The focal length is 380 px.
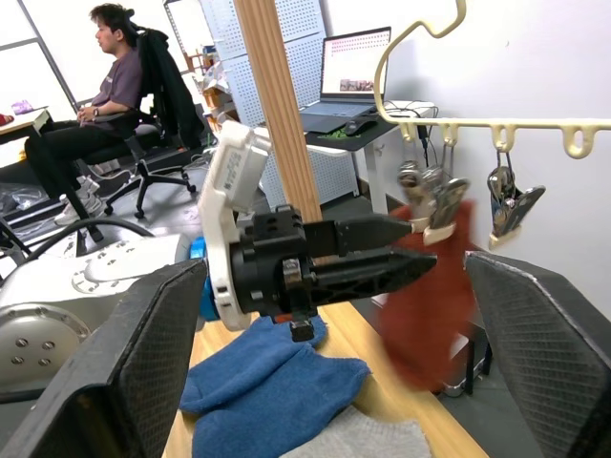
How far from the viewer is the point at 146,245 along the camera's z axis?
9.31 inches

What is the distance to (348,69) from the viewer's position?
4.450 ft

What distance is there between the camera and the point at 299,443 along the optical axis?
0.319 meters

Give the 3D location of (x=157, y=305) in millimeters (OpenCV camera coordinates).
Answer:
(-30, 16, 75)

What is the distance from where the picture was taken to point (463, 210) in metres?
0.240

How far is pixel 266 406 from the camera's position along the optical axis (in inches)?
13.86

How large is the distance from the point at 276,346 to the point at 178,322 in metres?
0.342

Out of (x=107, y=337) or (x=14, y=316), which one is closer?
(x=107, y=337)

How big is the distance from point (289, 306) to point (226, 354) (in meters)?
0.246

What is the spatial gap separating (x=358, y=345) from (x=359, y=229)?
19.3 centimetres

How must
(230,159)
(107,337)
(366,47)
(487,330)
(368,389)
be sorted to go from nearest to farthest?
1. (107,337)
2. (487,330)
3. (230,159)
4. (368,389)
5. (366,47)

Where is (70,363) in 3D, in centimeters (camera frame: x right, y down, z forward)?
(-4.0, 2.3, 6.3)

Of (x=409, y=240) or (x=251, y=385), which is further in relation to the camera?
(x=251, y=385)

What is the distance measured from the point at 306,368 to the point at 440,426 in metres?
0.132

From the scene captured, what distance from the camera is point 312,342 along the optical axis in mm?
404

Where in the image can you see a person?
(103, 93)

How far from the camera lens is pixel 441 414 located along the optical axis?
319 millimetres

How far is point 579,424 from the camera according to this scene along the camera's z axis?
2.54 inches
